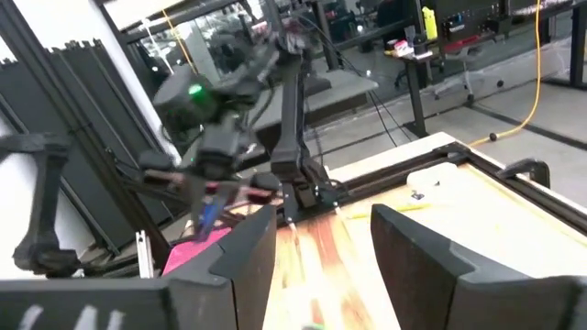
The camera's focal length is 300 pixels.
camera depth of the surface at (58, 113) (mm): 534
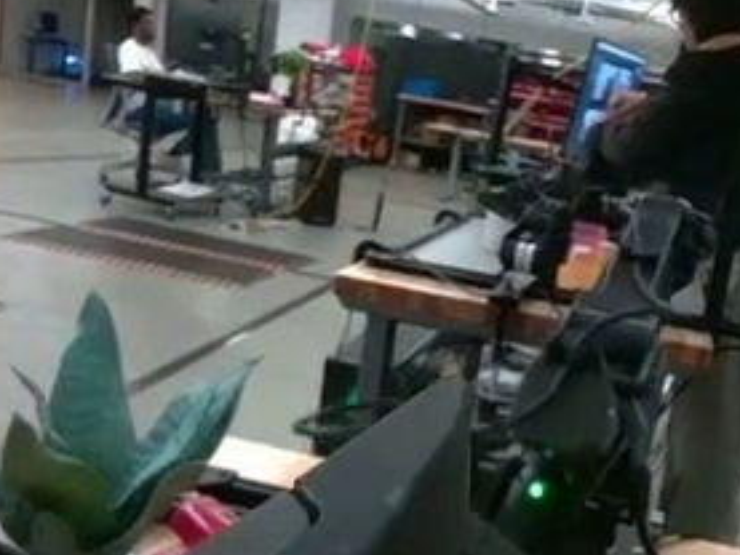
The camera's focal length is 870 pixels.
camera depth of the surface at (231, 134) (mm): 6023
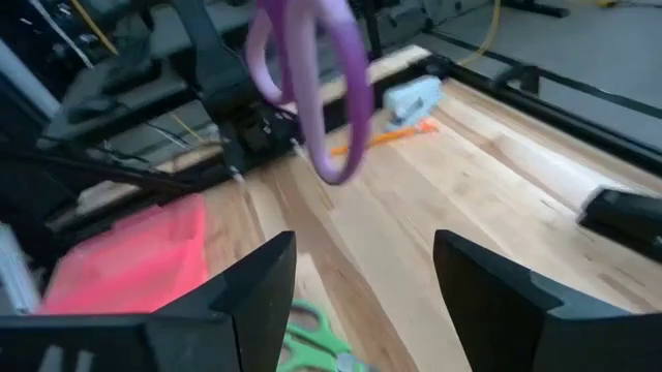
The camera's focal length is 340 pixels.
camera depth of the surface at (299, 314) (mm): 343
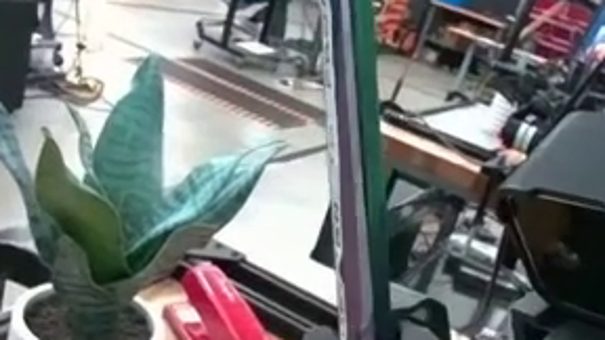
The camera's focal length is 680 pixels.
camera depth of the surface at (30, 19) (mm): 3475
